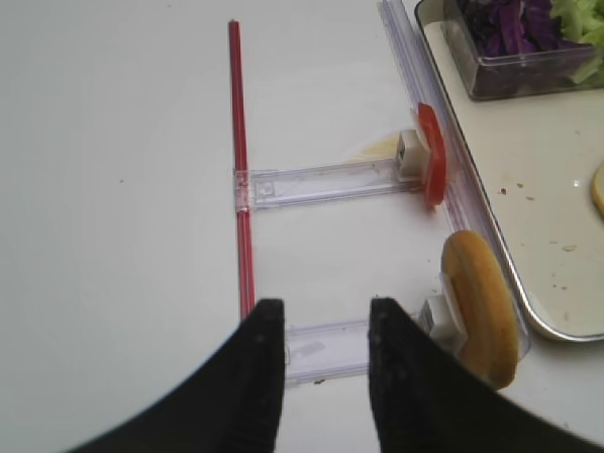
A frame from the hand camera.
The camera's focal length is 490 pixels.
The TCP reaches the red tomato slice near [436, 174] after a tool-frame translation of 79 mm right, 25 mm down and 225 mm forward.
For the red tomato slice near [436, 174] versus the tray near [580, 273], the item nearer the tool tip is the red tomato slice.
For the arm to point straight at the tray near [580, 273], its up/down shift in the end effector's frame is 86 mm down.
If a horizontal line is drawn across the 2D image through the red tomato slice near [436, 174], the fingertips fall below it.
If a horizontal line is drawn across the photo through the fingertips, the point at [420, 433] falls below it.
